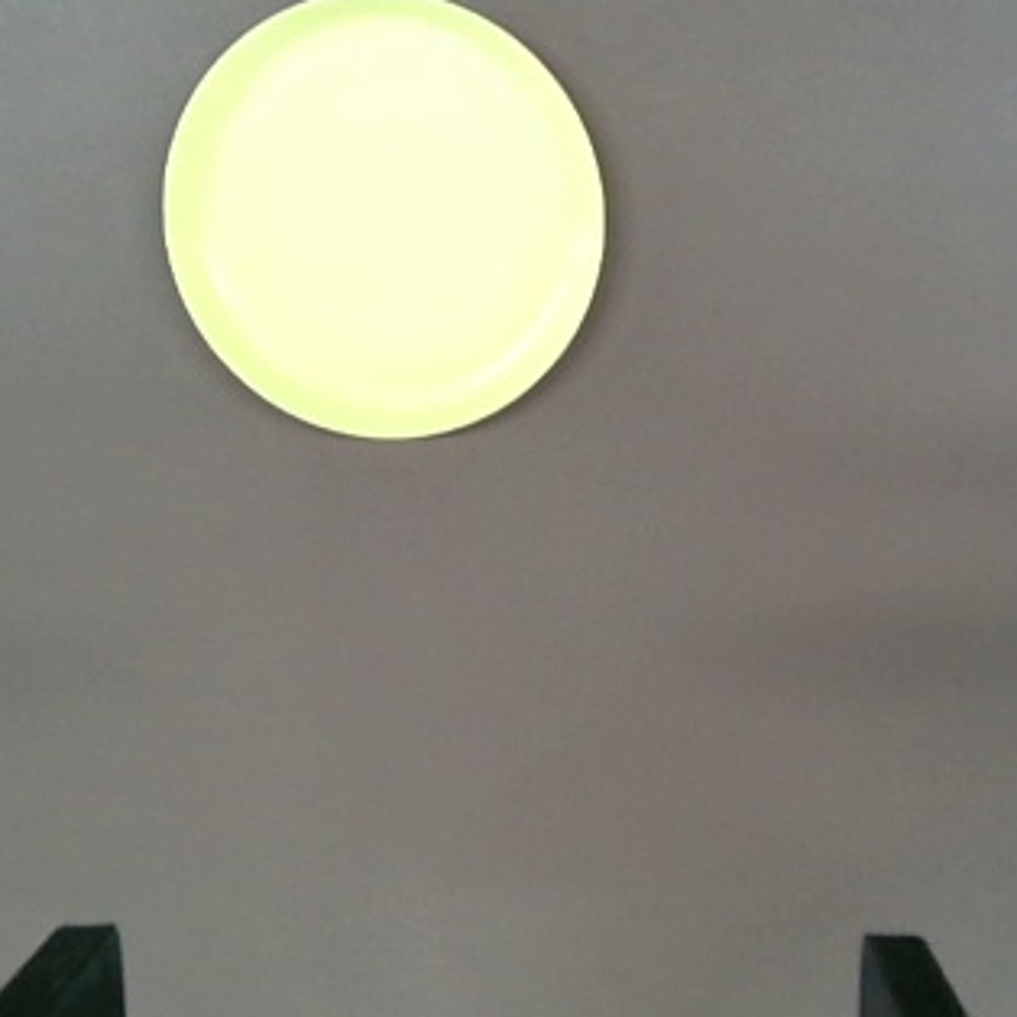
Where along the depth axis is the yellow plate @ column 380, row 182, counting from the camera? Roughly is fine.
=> 54 cm
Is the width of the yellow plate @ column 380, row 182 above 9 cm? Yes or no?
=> yes
